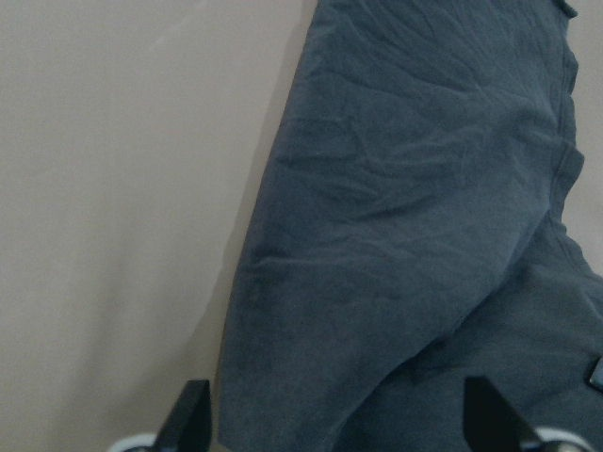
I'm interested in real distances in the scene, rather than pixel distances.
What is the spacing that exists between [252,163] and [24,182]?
0.369 ft

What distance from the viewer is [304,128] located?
0.910ft

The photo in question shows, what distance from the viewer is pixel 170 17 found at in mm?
228

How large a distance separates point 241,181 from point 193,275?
0.059 metres

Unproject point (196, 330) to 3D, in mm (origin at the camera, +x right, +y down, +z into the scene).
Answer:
(-54, 52, 226)

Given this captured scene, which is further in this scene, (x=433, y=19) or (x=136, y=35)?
(x=433, y=19)

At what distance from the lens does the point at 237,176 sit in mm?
245

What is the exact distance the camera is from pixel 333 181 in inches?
11.27

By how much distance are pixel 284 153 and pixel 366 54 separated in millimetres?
111

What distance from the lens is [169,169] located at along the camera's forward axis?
22.0 centimetres

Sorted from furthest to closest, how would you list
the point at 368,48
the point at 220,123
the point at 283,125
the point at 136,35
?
the point at 368,48
the point at 283,125
the point at 220,123
the point at 136,35

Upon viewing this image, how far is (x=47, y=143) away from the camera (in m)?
0.189

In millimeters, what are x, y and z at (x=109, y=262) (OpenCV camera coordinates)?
(-89, 16, 202)

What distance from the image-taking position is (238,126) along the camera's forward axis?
9.76 inches

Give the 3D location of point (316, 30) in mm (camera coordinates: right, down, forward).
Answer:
(9, -132, 293)

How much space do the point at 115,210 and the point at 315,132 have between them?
13.4cm

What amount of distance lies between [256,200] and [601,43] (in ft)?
2.167

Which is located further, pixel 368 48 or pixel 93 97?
pixel 368 48

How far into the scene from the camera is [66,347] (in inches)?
7.60

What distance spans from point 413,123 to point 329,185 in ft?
0.342

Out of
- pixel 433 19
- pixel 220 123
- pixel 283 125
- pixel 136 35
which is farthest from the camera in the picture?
pixel 433 19

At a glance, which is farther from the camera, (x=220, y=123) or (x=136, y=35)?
(x=220, y=123)

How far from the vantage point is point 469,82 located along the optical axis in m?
0.389
